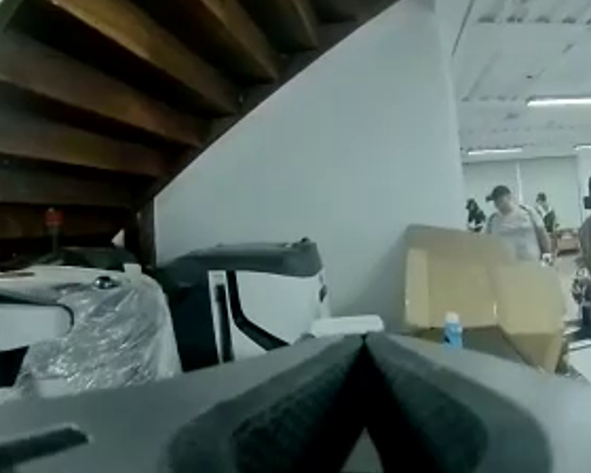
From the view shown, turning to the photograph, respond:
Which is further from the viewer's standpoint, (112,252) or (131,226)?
(131,226)

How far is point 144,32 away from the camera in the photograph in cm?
92.3

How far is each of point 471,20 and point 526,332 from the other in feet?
5.812

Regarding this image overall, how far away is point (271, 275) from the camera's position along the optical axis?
118.5 centimetres

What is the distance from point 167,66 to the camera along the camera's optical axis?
1070mm

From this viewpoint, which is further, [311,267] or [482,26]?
[482,26]

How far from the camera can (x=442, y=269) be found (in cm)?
97.2

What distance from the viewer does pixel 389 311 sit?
161.3 centimetres

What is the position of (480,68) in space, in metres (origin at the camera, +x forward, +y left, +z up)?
(2.468, -1.772, 1.629)

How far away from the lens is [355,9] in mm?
1298

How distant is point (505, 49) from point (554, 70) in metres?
0.834

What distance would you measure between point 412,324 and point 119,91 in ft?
4.349

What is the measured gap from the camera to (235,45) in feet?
3.798

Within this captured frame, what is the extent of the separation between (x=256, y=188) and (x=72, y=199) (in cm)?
90.6

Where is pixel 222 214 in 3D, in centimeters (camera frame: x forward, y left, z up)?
(176.8, 40.0, 11.7)

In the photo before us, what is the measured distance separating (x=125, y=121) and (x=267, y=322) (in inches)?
37.01

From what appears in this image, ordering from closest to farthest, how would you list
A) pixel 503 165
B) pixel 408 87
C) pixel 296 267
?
pixel 296 267 → pixel 408 87 → pixel 503 165

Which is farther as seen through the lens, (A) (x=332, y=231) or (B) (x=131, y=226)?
(B) (x=131, y=226)

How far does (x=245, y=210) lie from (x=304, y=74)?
78.6 centimetres

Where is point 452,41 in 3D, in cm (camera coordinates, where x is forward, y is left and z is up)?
(170.9, -103.2, 132.0)

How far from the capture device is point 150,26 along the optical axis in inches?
37.05

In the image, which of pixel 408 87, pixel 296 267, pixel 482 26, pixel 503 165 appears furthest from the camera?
pixel 503 165

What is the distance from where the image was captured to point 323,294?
1378mm
